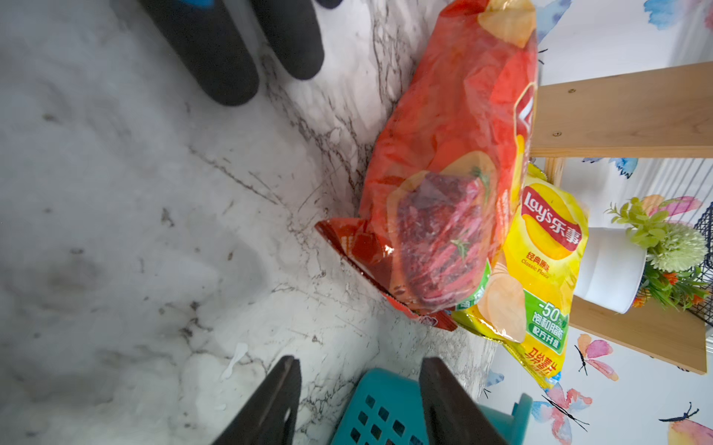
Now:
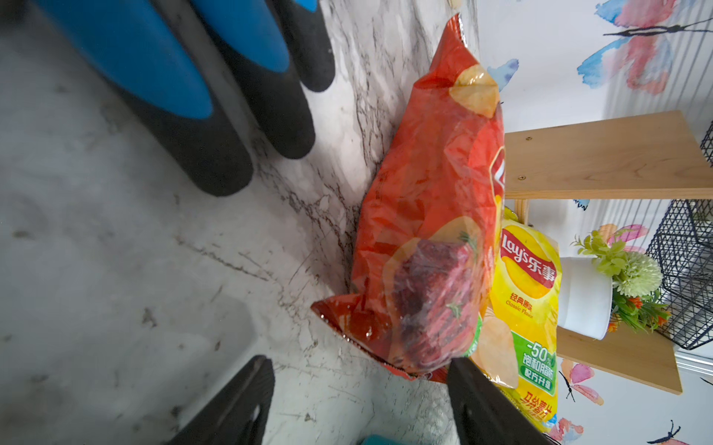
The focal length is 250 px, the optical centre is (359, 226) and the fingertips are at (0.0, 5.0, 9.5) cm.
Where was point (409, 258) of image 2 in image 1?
[416, 188]
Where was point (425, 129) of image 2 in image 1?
[446, 61]
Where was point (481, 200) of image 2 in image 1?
[500, 137]
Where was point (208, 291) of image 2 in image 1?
[220, 204]
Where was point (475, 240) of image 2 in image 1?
[488, 177]
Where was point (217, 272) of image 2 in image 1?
[229, 187]
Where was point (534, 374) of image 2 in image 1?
[542, 332]
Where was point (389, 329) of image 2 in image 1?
[389, 254]
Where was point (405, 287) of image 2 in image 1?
[408, 214]
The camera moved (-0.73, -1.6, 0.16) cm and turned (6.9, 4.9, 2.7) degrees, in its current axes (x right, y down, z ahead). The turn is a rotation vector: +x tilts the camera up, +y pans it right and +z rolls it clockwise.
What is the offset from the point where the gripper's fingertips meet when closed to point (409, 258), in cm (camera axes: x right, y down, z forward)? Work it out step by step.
Same point in image 1: (416, 188)
Lens distortion: small, but non-square pixels can throw off triangulation
Depth ≈ 10.9 cm
Right of the camera = (x - centre x) * depth / focal length = (409 - 359) * 10.9 / 250 = 2.2 cm
Down from the camera = (y - centre y) * depth / focal length = (258 - 226) * 10.9 / 250 = 1.4 cm
Offset = (right, down, depth) - fingertips = (2.2, 1.4, 10.9) - (0.0, 5.0, 9.5) = (2.2, -3.6, 1.4) cm
Would the fingertips close on that exact spot? no
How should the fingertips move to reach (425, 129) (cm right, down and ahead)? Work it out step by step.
Same point in image 1: (446, 61)
Lens distortion: small, but non-square pixels can throw off triangulation
Depth ≈ 15.2 cm
Right of the camera ≈ 4.0 cm
Down from the camera ≈ -5.5 cm
Offset = (right, down, depth) - fingertips = (4.0, -5.5, 15.2) - (0.0, 5.0, 9.5) = (4.0, -10.5, 5.7) cm
Would the fingertips close on that exact spot? no
